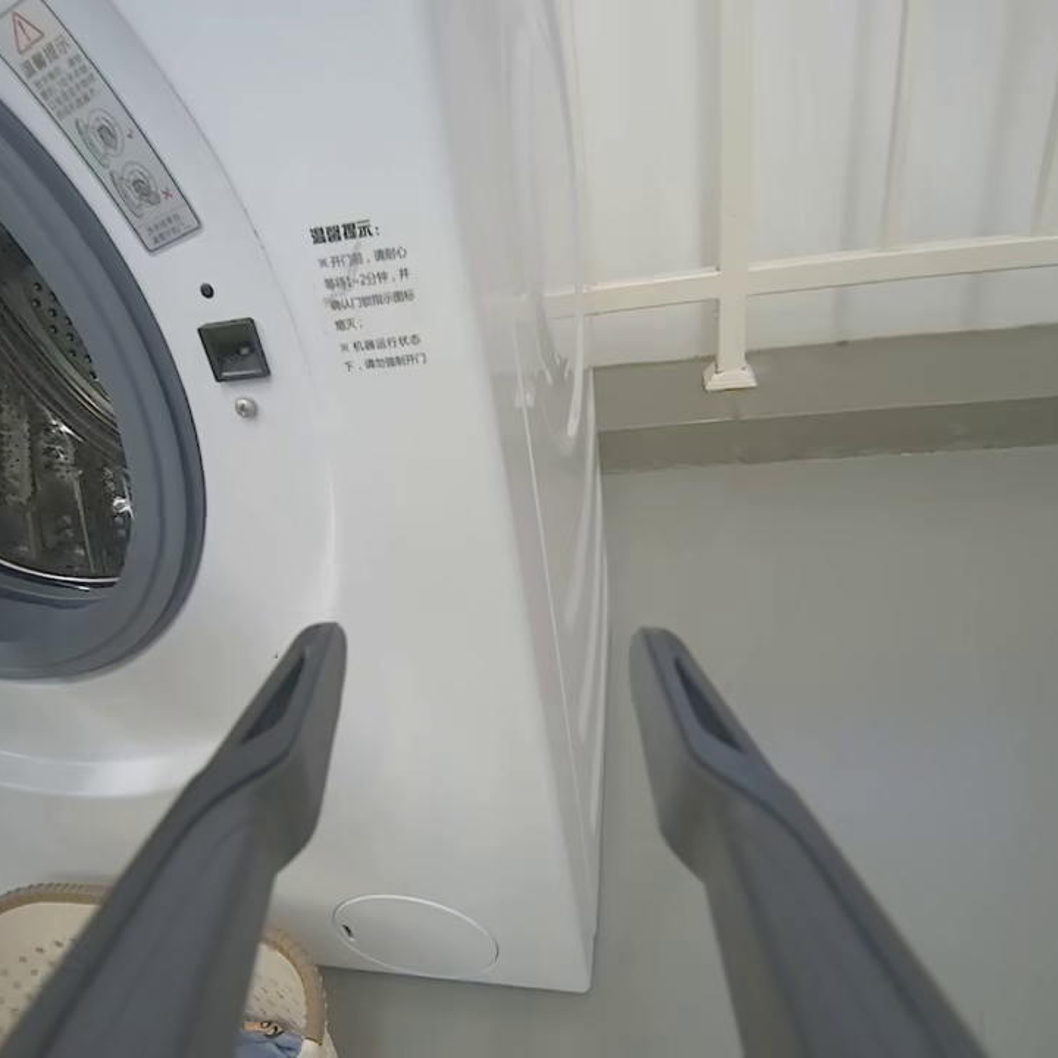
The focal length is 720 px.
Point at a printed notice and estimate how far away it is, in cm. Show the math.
Location: (365, 259)
Endpoints: (356, 219), (383, 368)
Apparent size = √((383 − 356)² + (368 − 219)²) = 151 px
Actual size ≈ 4.4 cm
Depth = focal length × actual size ÷ apparent size = 720 × 4.4 ÷ 151 = 21.0 cm
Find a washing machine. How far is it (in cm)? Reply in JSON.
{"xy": [168, 232], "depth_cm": 23.7}
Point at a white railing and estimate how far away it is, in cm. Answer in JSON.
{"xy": [651, 291], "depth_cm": 94.4}
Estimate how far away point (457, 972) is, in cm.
45.8
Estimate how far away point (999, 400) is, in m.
0.897
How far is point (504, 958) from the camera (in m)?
0.437
